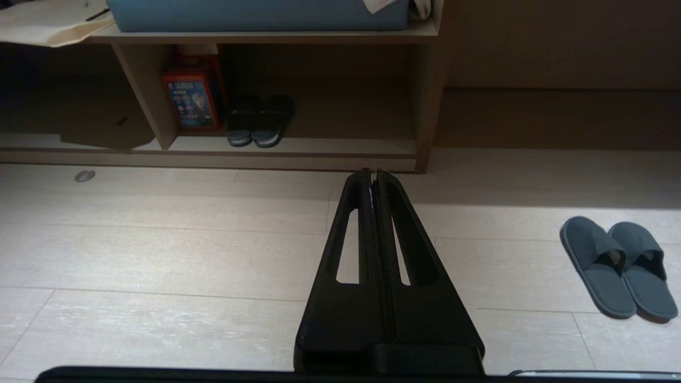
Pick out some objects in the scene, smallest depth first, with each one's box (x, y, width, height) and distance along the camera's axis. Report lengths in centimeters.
- gray slipper: [609, 222, 69, 99], 80.1 cm
- gray slipper: [560, 217, 76, 102], 82.0 cm
- red box: [162, 62, 62, 69], 105.8 cm
- gray slipper: [226, 96, 35, 51], 112.6 cm
- gray slipper: [252, 95, 43, 53], 115.8 cm
- wooden shelf cabinet: [0, 0, 458, 171], 117.6 cm

